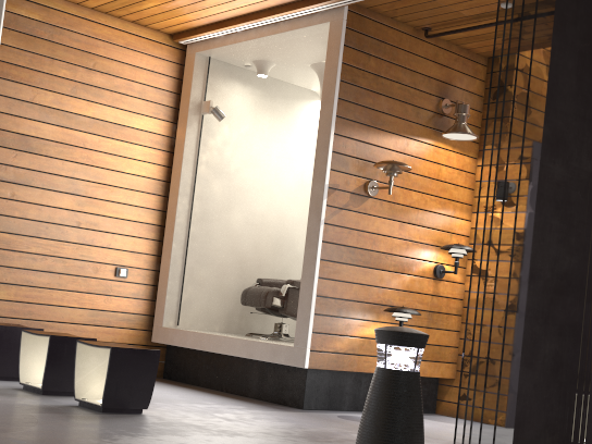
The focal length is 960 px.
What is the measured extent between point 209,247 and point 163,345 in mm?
973

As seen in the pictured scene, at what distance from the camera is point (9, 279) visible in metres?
7.60

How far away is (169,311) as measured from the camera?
841 centimetres

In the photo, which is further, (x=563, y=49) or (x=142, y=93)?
(x=142, y=93)

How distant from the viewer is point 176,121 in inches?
342

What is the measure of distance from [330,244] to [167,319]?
2.00m

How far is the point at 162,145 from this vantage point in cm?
859

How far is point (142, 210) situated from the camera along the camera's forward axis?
8.44 m

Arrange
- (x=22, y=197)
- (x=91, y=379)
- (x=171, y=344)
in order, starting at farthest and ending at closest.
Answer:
1. (x=171, y=344)
2. (x=22, y=197)
3. (x=91, y=379)

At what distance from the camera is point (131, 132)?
8.36 m

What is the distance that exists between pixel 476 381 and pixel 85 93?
15.5ft

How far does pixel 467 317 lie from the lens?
4682mm

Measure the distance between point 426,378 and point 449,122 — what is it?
214 cm

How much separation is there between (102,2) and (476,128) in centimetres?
329

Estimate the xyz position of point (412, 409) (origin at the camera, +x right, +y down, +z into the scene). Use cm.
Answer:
(56, 90, 461)

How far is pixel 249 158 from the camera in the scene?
29.6ft

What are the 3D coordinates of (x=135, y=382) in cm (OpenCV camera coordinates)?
(-95, 95, 564)

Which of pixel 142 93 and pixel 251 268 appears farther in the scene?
pixel 251 268

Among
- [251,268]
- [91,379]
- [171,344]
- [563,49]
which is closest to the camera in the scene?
[563,49]

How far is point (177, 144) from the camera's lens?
8603 mm

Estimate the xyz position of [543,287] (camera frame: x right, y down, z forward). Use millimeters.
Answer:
(1195, 320, 4707)

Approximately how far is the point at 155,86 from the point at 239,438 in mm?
4224

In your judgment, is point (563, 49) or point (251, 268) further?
point (251, 268)
